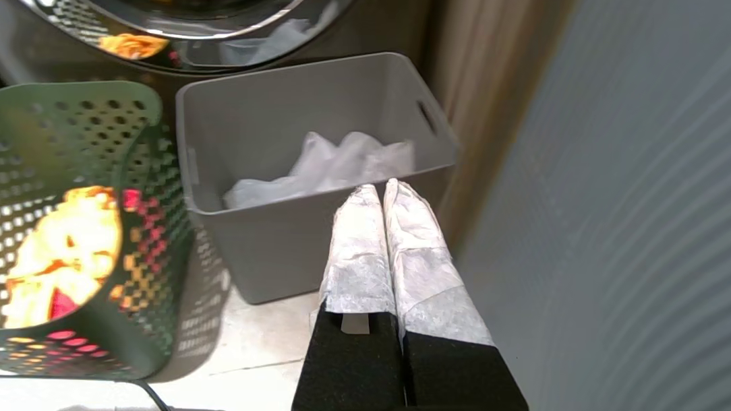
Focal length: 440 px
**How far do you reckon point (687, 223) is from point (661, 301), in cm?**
5.3 cm.

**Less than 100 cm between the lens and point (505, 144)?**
Yes.

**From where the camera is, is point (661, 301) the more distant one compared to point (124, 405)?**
No.

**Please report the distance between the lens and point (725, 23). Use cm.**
21.7 cm.

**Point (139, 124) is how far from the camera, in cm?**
68.5 cm.

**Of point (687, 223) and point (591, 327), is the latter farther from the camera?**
Yes.

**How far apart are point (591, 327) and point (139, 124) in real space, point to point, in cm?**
67.9 cm.

